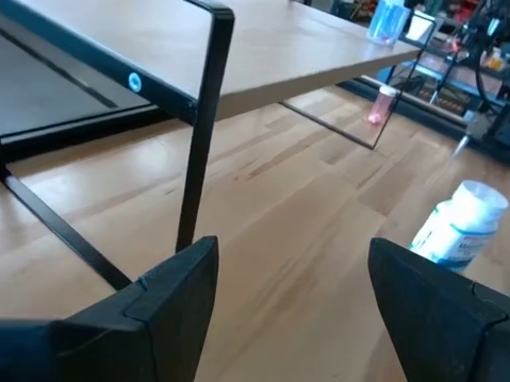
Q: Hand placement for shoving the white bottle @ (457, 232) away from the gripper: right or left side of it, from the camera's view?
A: left
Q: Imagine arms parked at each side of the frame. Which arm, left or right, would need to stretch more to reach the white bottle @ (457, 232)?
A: left
